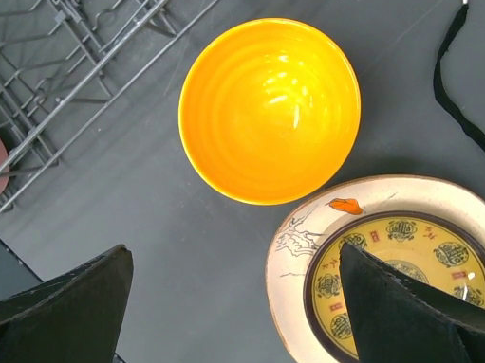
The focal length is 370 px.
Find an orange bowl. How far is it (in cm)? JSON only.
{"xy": [270, 98], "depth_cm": 29.0}
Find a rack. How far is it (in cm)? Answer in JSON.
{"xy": [34, 58], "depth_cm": 37.1}
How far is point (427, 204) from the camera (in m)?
0.286
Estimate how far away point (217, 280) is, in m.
0.378
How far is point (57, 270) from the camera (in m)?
0.424
